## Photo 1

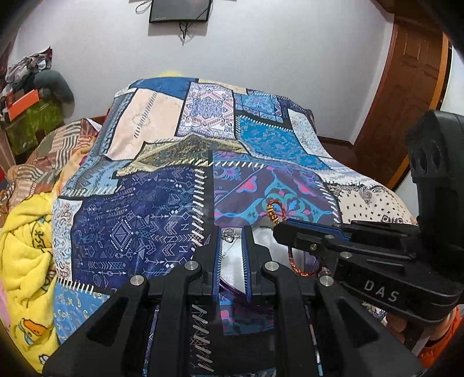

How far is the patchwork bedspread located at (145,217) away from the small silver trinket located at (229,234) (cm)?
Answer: 9.8 centimeters
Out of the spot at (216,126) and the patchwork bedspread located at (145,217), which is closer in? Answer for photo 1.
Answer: the patchwork bedspread located at (145,217)
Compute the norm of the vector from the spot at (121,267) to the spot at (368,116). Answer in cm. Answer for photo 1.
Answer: 237.5 centimeters
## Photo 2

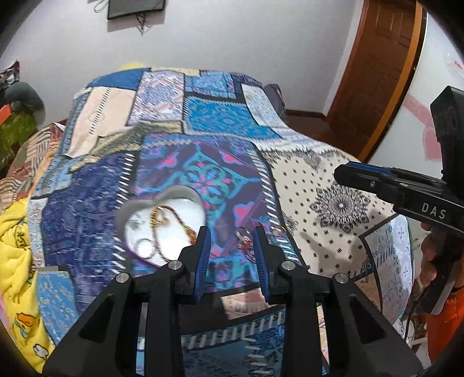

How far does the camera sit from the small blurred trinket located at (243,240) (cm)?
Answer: 20.9 centimeters
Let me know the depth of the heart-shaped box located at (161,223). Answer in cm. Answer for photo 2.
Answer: 17.5 centimeters
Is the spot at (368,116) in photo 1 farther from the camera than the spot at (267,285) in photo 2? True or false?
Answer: true
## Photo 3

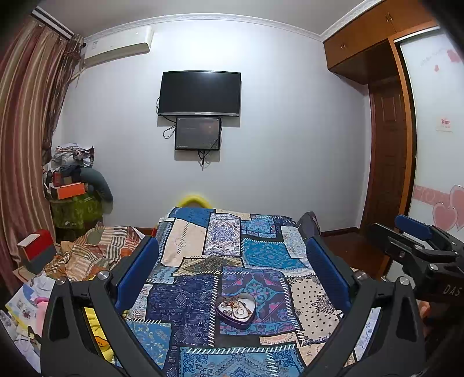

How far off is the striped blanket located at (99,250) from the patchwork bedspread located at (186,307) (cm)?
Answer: 80.3 centimeters
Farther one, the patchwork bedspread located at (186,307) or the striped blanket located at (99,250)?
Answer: the striped blanket
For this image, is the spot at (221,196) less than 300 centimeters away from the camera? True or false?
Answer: true
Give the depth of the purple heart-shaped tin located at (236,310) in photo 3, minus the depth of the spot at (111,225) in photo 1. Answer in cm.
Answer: 17.6 centimeters
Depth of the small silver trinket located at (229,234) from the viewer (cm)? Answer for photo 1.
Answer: 18.1 centimeters
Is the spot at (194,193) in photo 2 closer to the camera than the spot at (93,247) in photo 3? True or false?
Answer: true
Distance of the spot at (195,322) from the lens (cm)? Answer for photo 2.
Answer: 12.8 centimeters
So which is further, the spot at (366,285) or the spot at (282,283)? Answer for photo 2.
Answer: the spot at (366,285)
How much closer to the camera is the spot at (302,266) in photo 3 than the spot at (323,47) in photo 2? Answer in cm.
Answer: 58.0 centimeters
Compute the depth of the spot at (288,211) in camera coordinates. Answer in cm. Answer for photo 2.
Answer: 25.4 centimeters
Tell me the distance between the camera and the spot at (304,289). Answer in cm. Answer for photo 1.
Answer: 6.4 centimeters
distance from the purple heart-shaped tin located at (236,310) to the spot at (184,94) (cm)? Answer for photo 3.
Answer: 158.4 centimeters
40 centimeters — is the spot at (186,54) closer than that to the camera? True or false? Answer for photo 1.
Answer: false
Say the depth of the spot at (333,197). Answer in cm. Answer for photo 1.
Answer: 26.4 centimeters
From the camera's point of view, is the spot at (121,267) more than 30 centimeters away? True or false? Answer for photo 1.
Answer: false
